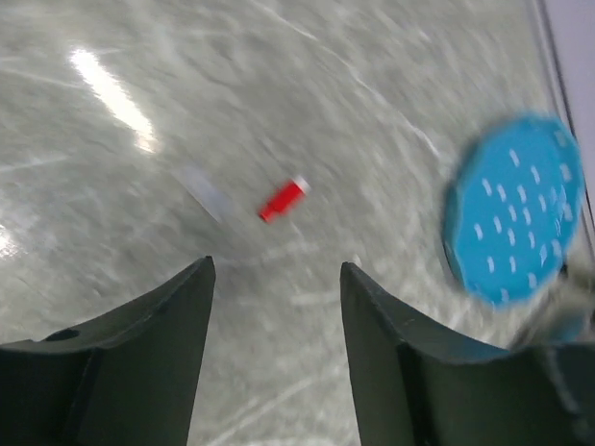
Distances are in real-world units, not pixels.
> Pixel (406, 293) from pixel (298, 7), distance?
About 257 millimetres apart.
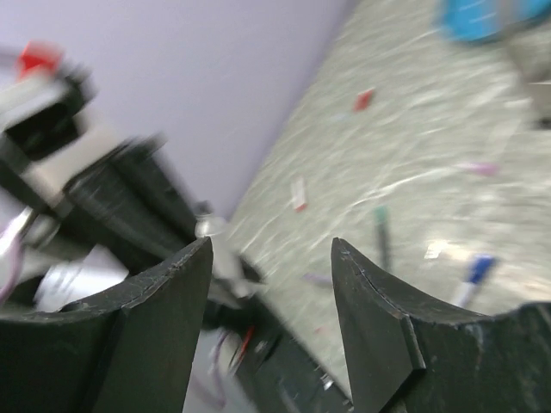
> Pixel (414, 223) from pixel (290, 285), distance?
About 233 millimetres apart.
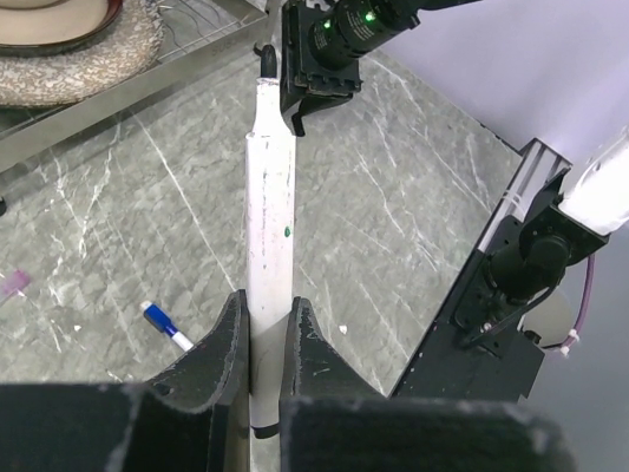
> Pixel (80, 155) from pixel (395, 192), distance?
About 360 millimetres apart.
